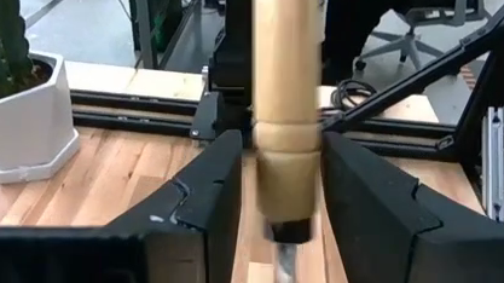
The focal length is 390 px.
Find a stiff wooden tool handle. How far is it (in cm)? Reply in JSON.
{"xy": [285, 46], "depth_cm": 9.5}
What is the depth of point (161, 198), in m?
0.068
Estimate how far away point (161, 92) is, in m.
0.707
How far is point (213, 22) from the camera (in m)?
2.656
